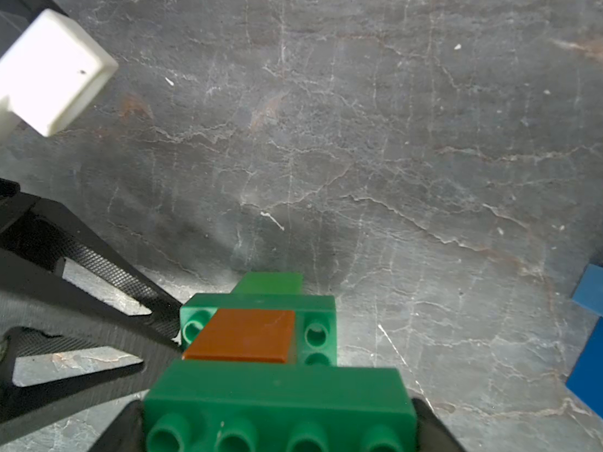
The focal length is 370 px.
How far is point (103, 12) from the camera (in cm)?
20.5
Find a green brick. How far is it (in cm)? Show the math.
Pixel: (281, 450)
Edges: (147, 449), (415, 449)
Size in the image = 415 − 147 = 268 px
True size ≈ 6.0 cm
Depth = focal length × true size ÷ size in the image = 370 × 6.0 ÷ 268 = 8.3 cm
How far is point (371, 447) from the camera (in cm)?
7.8
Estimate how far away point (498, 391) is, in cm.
19.1
